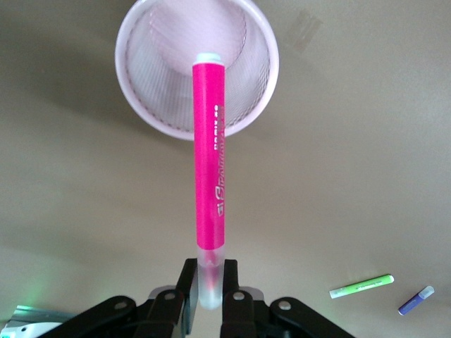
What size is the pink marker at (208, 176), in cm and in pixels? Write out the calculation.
Real size ≈ 12.8 cm
Opposite edges: (208, 53), (208, 308)
Size in the image = 308 - 53 = 255 px
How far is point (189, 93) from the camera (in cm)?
23.8
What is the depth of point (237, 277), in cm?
14.0
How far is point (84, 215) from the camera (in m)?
0.37
